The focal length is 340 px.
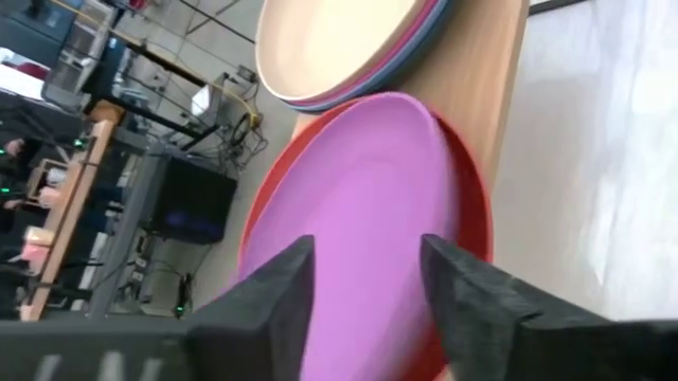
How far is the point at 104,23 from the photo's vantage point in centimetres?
219.5

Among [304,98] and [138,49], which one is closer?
[304,98]

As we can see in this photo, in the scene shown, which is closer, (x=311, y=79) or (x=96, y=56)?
(x=311, y=79)

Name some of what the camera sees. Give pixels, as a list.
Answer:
- red plate (474, 229)

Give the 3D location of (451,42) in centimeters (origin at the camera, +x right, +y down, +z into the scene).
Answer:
(7.5, -10.3, 23.2)

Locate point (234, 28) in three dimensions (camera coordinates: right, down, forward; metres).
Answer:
(-1.023, -1.581, 3.248)

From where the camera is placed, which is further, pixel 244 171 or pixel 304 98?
pixel 244 171

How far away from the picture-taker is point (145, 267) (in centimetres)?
249.3

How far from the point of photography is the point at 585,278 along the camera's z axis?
265 mm

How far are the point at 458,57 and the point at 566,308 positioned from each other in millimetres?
202

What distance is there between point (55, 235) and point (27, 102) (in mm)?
946

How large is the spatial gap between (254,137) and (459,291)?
2.451 m

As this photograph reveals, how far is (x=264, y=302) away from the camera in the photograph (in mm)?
64

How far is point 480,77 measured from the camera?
20.9 cm

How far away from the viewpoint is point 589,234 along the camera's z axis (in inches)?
10.72

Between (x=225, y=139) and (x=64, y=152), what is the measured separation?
1.027 meters

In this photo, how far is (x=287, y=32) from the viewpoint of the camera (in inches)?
12.43

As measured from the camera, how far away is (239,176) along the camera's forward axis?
238.5 centimetres
